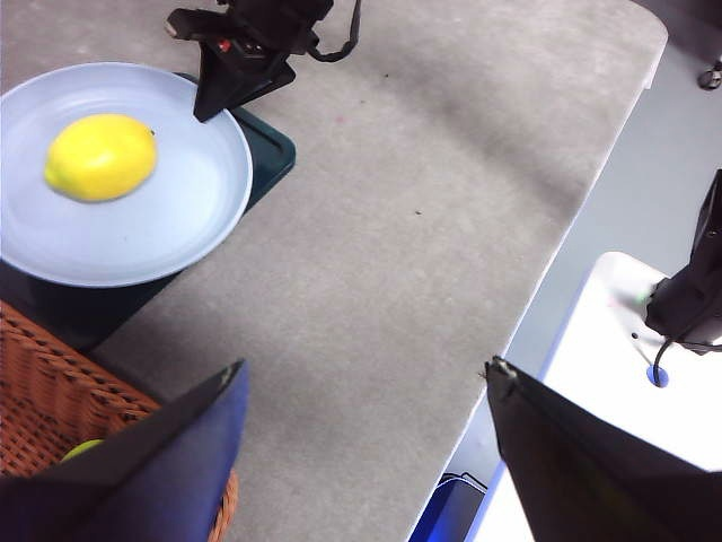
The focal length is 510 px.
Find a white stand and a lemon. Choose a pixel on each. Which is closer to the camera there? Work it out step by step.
White stand: at (632, 328), depth: about 45.0 cm
Lemon: at (99, 156), depth: about 38.9 cm
Compare the depths: 38.9 < 45.0
Answer: lemon
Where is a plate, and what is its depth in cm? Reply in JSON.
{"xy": [170, 226], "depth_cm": 42.7}
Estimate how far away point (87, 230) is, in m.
0.413
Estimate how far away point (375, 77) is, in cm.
57.1
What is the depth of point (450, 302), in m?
0.443
